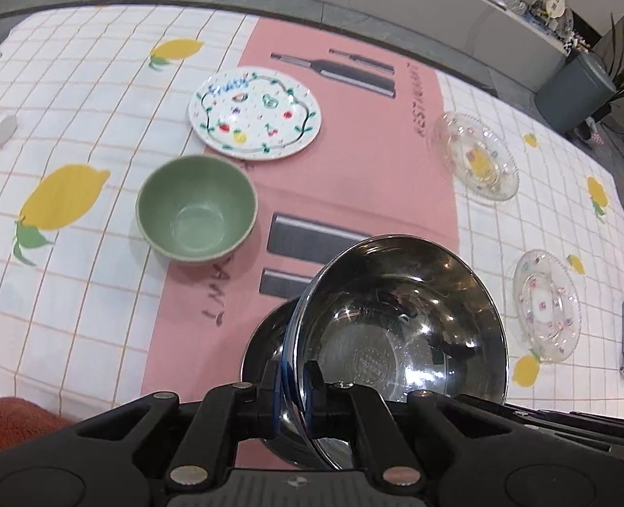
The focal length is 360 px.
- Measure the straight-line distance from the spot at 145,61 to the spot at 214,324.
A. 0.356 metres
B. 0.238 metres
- A
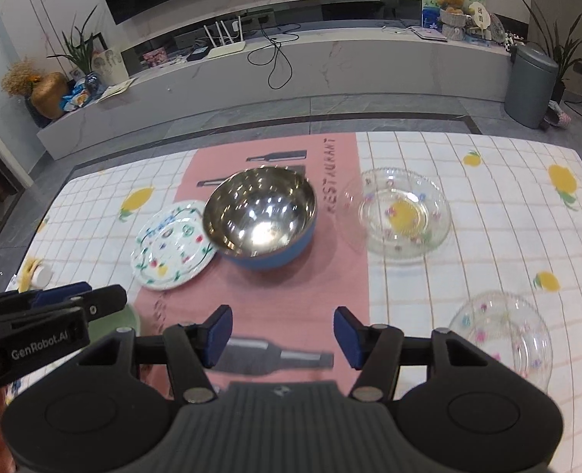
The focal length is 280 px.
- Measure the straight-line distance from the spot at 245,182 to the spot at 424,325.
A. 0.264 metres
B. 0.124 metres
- A
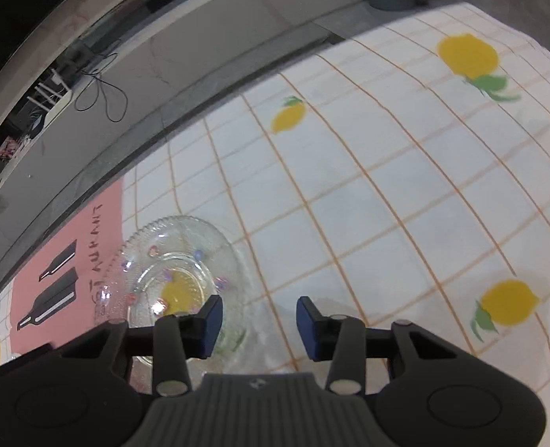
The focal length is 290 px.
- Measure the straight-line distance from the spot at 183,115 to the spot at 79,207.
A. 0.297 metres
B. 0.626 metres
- B
